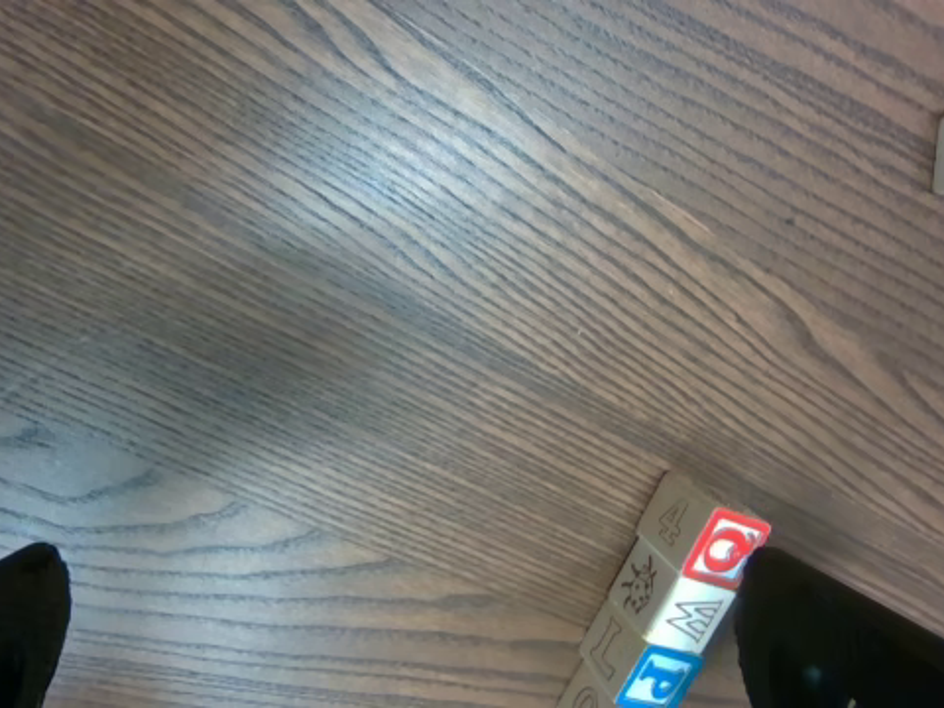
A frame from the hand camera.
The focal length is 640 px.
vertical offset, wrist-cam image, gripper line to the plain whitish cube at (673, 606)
Down 12.0 cm.
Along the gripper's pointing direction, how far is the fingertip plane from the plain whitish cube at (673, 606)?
10.5 cm.
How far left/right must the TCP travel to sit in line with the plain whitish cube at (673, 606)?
Right 10.7 cm.
